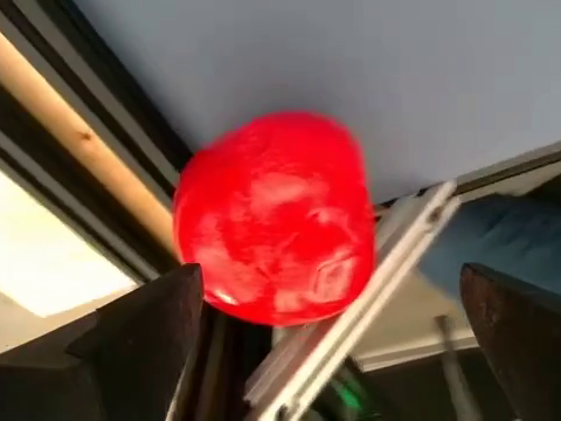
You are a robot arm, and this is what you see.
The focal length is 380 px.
Q1. How do the spot at pixel (336, 317) and the apple at (274, 216) compare, which is closer to the camera?
A1. The apple at (274, 216).

Q2. Tell me if the spot at pixel (254, 365) is beyond 360 millimeters from the camera. Yes or no?
A2. No.

Q3. Using depth, how far is the apple at (274, 216) from the spot at pixel (146, 52) in mm?
A3. About 89 millimeters.

Q4. How far away from the viewer does the spot at pixel (120, 356) sit in mm?
A4. About 68 millimeters.

Q5. For my depth test, please say which of the spot at pixel (146, 52) and the spot at pixel (175, 353) is the farther object.
A5. The spot at pixel (146, 52).

Q6. Between the spot at pixel (164, 190) and the spot at pixel (257, 26), which is further from where the shot was taken?
A6. The spot at pixel (164, 190).

Q7. What's the distance between the spot at pixel (175, 353) and the spot at pixel (336, 317) in mm?
A7. About 72 millimeters.

